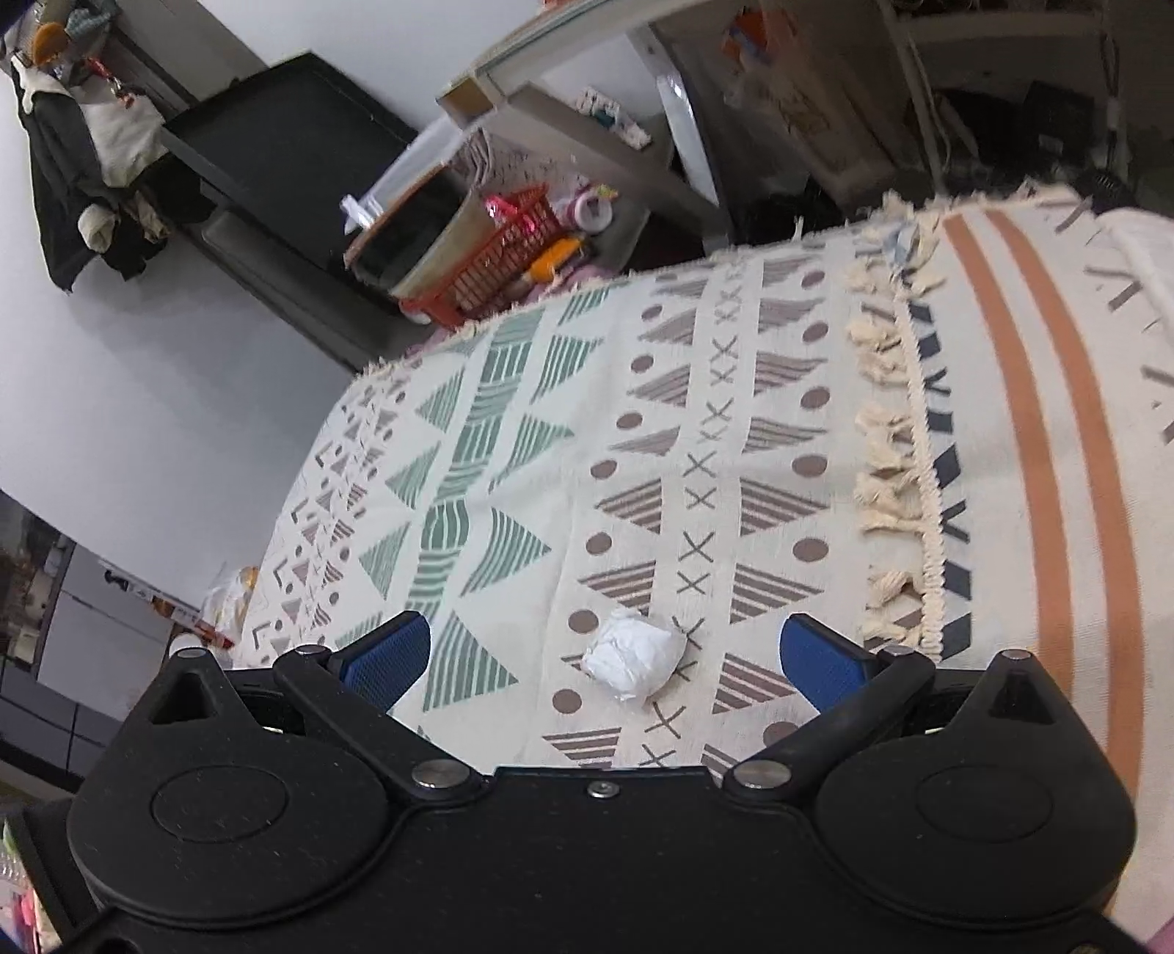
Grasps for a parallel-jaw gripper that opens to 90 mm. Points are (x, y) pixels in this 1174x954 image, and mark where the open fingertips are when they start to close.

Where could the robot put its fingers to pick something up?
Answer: [[638, 583], [649, 740]]

